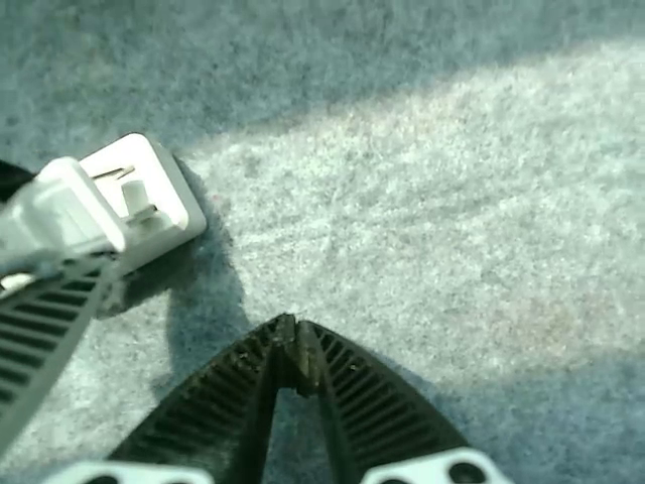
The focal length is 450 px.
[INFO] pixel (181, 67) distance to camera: 13.8 centimetres
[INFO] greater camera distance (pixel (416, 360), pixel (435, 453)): pixel (416, 360)
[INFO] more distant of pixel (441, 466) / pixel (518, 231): pixel (518, 231)
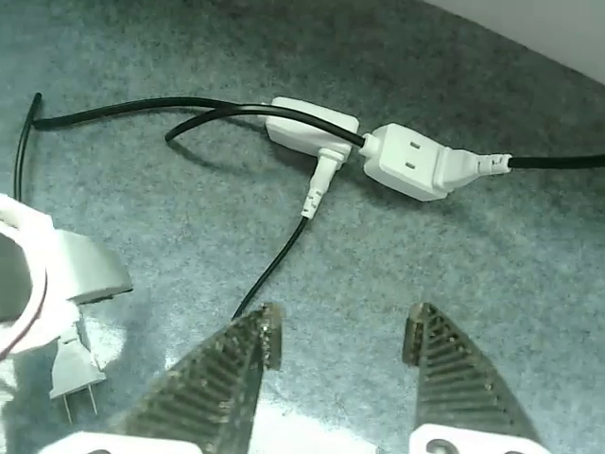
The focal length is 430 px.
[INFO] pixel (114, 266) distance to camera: 16.1 centimetres
